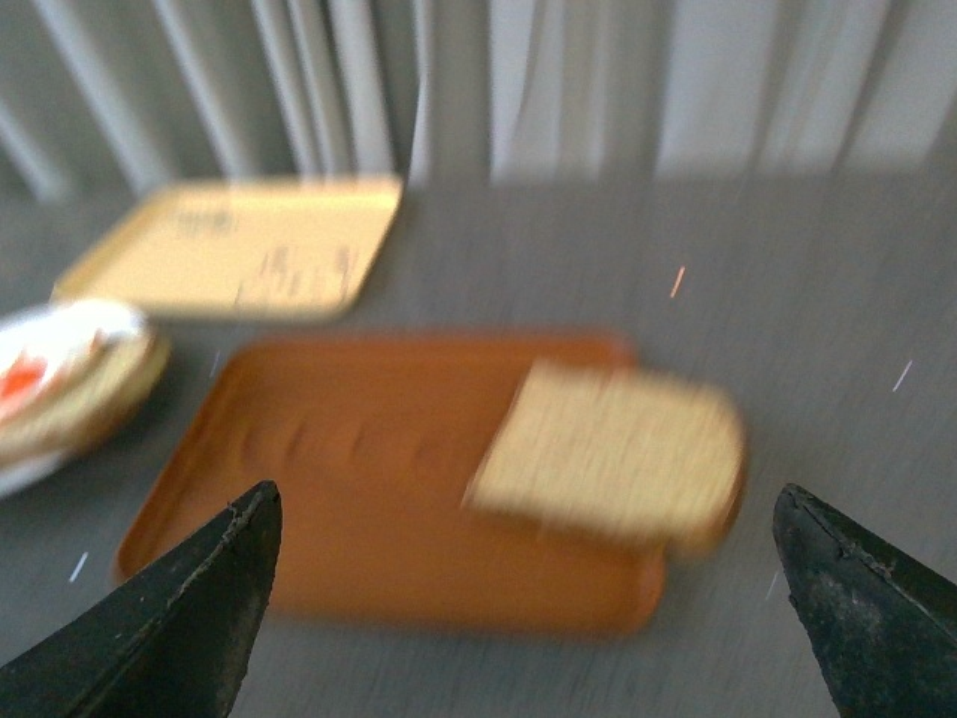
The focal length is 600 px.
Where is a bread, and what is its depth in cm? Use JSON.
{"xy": [625, 456], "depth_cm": 32.4}
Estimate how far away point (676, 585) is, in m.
0.302
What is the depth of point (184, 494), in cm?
37.1
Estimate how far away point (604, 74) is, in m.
0.596
